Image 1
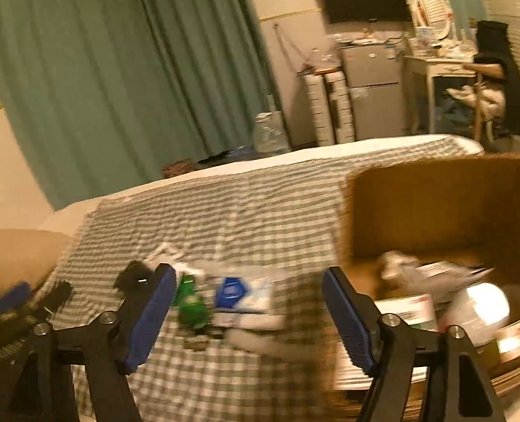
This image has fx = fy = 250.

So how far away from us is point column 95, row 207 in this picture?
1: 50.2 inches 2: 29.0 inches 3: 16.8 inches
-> 2
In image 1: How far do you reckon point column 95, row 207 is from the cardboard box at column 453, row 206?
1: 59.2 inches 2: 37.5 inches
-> 2
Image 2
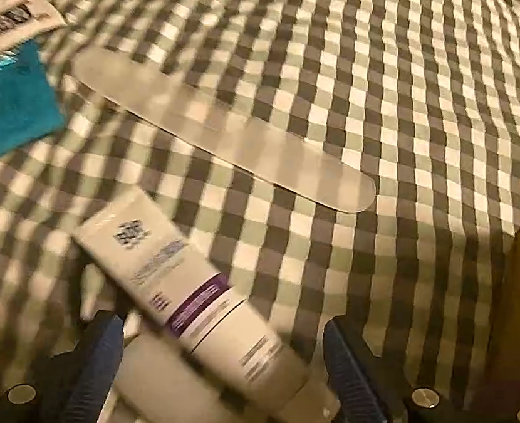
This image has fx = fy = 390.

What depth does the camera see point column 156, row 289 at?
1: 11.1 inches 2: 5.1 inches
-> 2
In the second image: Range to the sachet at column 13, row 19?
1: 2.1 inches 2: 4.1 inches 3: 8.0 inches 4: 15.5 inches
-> 3
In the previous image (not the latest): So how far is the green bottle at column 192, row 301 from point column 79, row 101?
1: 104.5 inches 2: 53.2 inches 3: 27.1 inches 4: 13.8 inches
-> 2
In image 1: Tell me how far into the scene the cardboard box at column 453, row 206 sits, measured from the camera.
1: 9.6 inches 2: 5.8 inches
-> 1
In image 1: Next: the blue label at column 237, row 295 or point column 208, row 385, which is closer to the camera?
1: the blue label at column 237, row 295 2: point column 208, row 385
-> 2
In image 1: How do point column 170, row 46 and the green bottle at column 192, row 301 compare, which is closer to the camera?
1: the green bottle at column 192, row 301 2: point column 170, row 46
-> 1
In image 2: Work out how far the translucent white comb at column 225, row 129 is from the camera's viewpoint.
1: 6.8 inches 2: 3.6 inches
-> 1
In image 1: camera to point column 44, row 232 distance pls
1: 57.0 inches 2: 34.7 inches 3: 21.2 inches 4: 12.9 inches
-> 3
